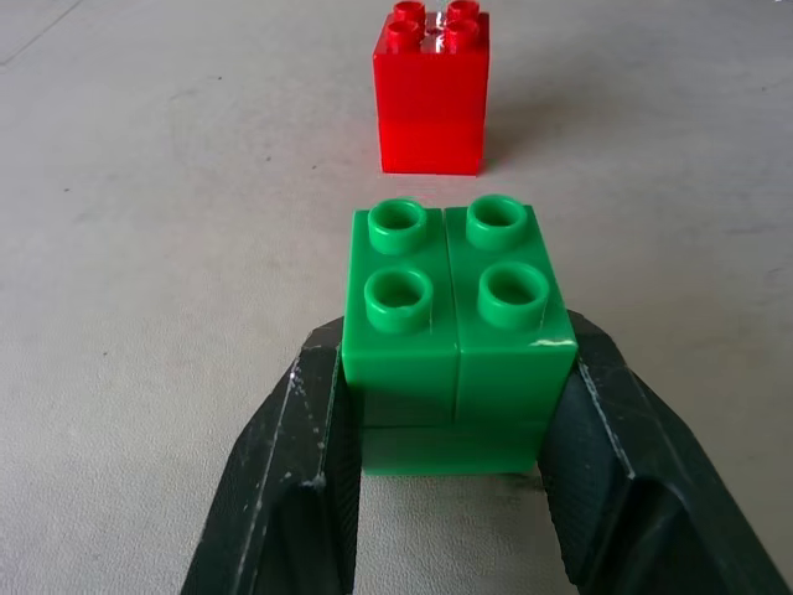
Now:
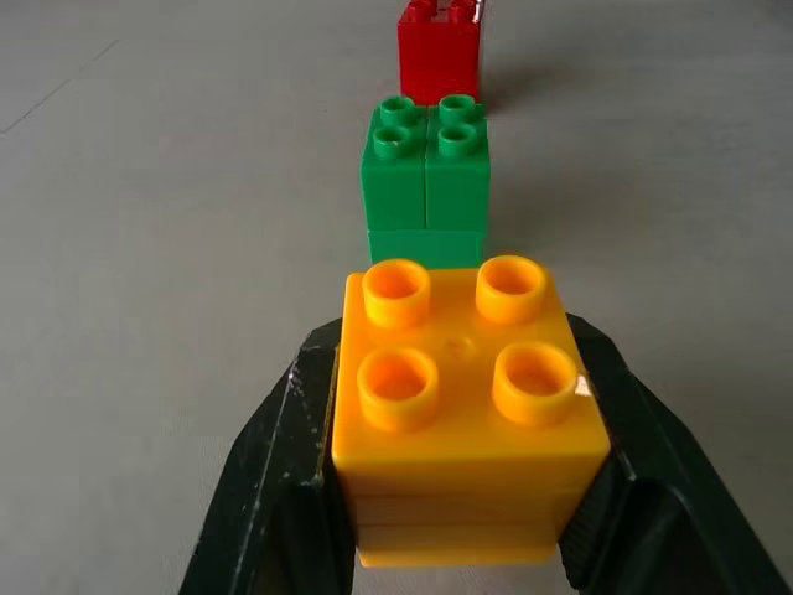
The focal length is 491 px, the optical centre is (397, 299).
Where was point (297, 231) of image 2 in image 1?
[248, 385]
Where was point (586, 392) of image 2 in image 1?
on the gripper
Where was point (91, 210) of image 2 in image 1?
out of view
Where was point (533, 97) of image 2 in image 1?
[558, 135]
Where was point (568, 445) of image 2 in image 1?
moved
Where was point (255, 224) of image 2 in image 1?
[184, 373]
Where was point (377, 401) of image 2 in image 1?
moved
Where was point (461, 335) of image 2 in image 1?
moved
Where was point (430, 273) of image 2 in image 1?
moved
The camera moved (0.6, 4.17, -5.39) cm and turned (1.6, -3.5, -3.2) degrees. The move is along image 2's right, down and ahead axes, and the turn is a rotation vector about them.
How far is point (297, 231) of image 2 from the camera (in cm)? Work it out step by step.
Same point in image 1: (248, 385)
Lens distortion: small
With the camera's turn undone = (248, 385) rotated by (-1.6, 3.5, 3.2) degrees = (275, 390)
Disparity in y = 390 - 231 = 159 px
Pixels from centre = 390 - 299 = 91 px
Depth = (focal length * move down - pixels from centre * move ahead) / disparity = (491 * 4.17 - 91 * (-5.39)) / 159 = (2047.47 - (-490.49)) / 159 = 2537.96 / 159 = 16.0 cm
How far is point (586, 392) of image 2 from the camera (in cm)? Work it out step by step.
Same point in image 1: it moves with the camera, so can't triangulate
Estimated depth: about 6.3 cm
